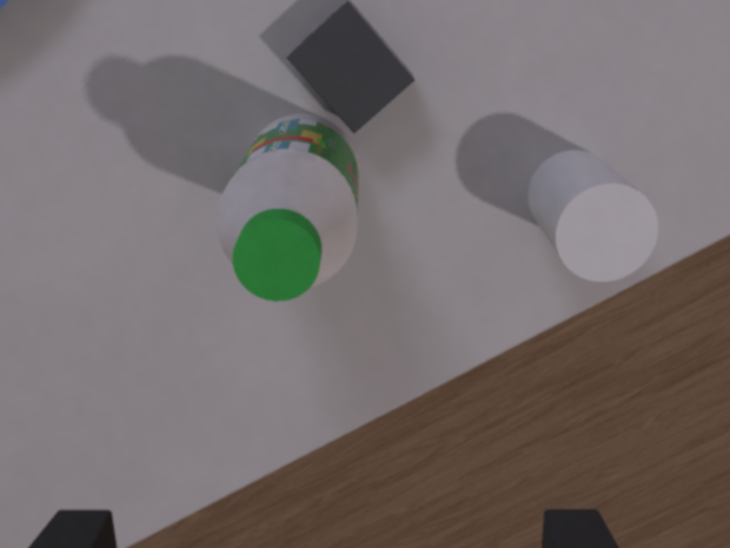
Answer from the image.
Tell me which of the spot at pixel (513, 12) and the bottle at (291, 208) is more distant from the lens.
=> the spot at pixel (513, 12)
dist the block at (351, 66) to the cylinder at (592, 216)?
=> 4.9 in
Depth estimate for the block at (351, 66), please.
=> 14.6 in
How far apart, point to point, are the bottle at (291, 208) and the spot at pixel (597, 424)?
=> 53.1 in
Say the depth of the spot at pixel (463, 488).
=> 62.2 in
Report the depth value at the cylinder at (592, 216).
=> 13.9 in
